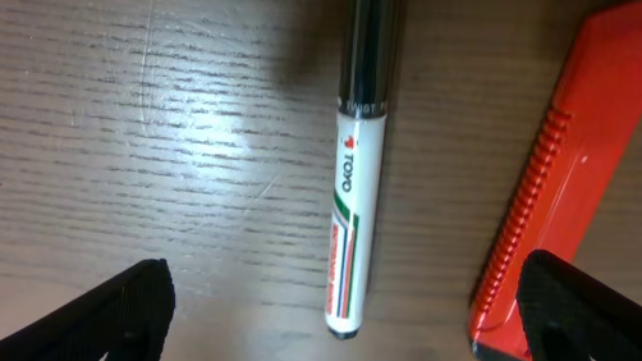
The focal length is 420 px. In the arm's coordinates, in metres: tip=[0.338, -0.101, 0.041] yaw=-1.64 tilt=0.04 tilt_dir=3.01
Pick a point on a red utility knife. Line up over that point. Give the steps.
Red utility knife: at (628, 36)
Going straight down, the gripper lands at: (339, 190)
Error right in the picture ≈ 0.079 m
Error up in the picture ≈ 0.049 m
Picture right, in the arm's axes = (cos(yaw), sin(yaw)) = (cos(-1.64), sin(-1.64)) = (-0.069, -0.998)
Picture up, in the arm's axes = (-sin(yaw), cos(yaw)) = (0.998, -0.069)
Move = error right * picture right + error up * picture up = 0.079 * (-0.069, -0.998) + 0.049 * (0.998, -0.069) = (0.043, -0.082) m
New position = tip + move = (0.338, -0.101) + (0.043, -0.082) = (0.381, -0.183) m
Length of the move = sqrt(0.043^2 + (-0.082)^2) = 0.093 m
Lined up already (within 0.02 m)? 0.093 >= 0.02, so no
